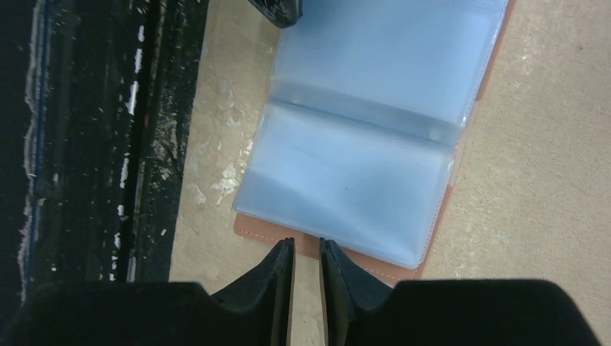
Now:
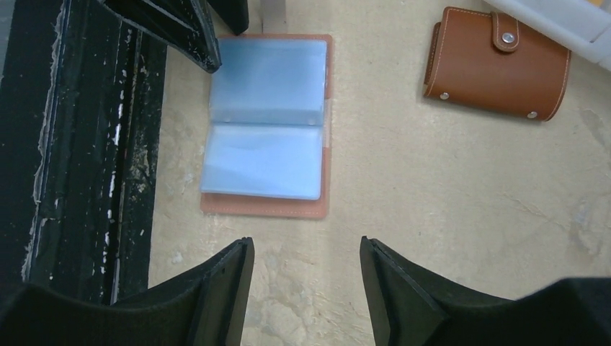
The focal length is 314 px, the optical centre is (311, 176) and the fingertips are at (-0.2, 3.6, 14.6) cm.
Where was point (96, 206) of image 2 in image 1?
[104, 196]
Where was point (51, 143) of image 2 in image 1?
[45, 93]
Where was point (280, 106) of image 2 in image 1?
[386, 100]
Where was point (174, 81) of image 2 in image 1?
[222, 23]
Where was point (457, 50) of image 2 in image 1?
out of view
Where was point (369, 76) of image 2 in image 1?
[571, 76]
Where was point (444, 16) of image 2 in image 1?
out of view
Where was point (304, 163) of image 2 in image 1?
[408, 206]
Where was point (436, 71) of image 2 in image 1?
out of view
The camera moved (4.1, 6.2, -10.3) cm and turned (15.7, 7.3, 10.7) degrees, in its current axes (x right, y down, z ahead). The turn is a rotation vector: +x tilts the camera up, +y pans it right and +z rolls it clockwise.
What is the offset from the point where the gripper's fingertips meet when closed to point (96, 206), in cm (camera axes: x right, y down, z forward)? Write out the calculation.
Same point in image 1: (104, 196)
Lens distortion: small
Without the rotation = (104, 196) rotated by (-15.7, -7.3, -10.7) degrees = (38, 344)
Parallax in y = 344 - 206 = 138 px
Pixels from centre = 344 - 176 = 168 px
Depth = (focal length * move down - pixels from centre * move ahead) / parallax = (314 * 6.2 - 168 * (-10.3)) / 138 = (1946.8 - (-1730.4)) / 138 = 3677.2 / 138 = 26.6 cm
Right of the camera: about -18.4 cm
Down from the camera: about 2.6 cm
From the fingertips = (right, down, depth) - fingertips = (-18.4, 2.6, 26.6) - (-0.2, 3.6, 14.6) = (-18.2, -1.0, 12.0) cm
Would closing now pinch that exact spot? no
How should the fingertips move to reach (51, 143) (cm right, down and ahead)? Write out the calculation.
Same point in image 1: (45, 93)
Lens distortion: small
Without the rotation = (45, 93) rotated by (-15.7, -7.3, -10.7) degrees = (-32, 236)
Parallax in y = 236 - 143 = 93 px
Pixels from centre = 236 - 176 = 60 px
Depth = (focal length * move down - pixels from centre * move ahead) / parallax = (314 * 6.2 - 60 * (-10.3)) / 93 = (1946.8 - (-618)) / 93 = 2564.8 / 93 = 27.6 cm
Right of the camera: about -23.2 cm
Down from the camera: about -3.0 cm
From the fingertips = (right, down, depth) - fingertips = (-23.2, -3.0, 27.6) - (-0.2, 3.6, 14.6) = (-23.0, -6.6, 13.0) cm
Would closing now pinch that exact spot? no
